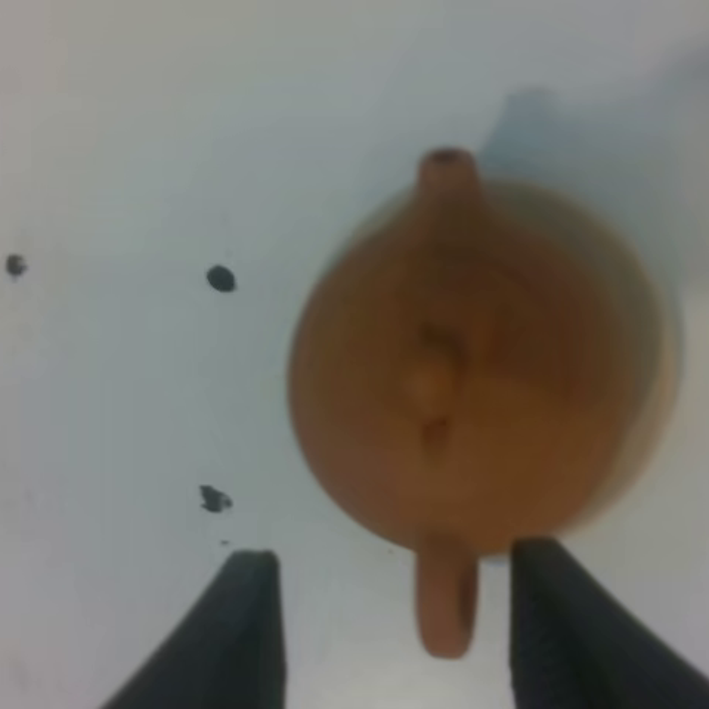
Let me know the depth of the reddish-brown clay teapot. Tell me briefly.
Maybe 8.3 inches.
Does the reddish-brown clay teapot lie on the left-hand or right-hand side of the gripper? Tell me briefly.
Right.
